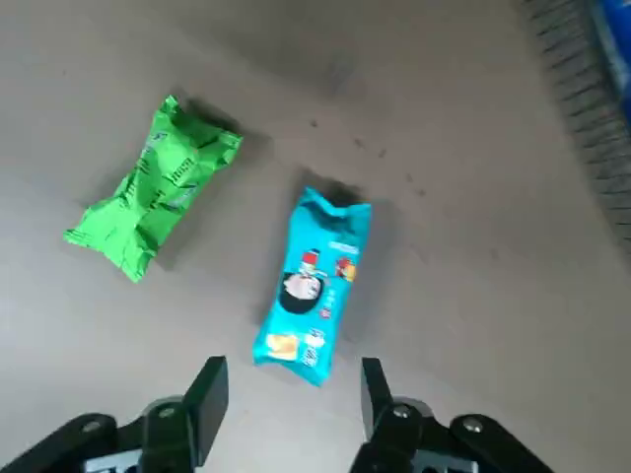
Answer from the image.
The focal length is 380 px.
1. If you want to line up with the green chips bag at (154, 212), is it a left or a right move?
I'd say left.
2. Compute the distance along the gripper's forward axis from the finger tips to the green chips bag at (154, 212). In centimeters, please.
9.6 cm along the approach axis.
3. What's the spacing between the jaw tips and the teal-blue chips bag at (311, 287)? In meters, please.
0.101 m from the fingertips.
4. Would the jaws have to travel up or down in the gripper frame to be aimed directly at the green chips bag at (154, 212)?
Move the gripper up.
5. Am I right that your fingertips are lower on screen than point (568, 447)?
No.
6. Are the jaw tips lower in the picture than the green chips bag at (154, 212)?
Yes.
